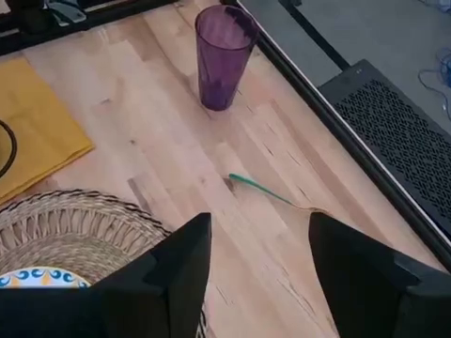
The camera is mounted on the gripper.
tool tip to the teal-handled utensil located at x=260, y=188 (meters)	0.388
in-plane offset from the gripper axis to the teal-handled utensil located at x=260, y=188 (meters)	right 0.037 and down 0.144
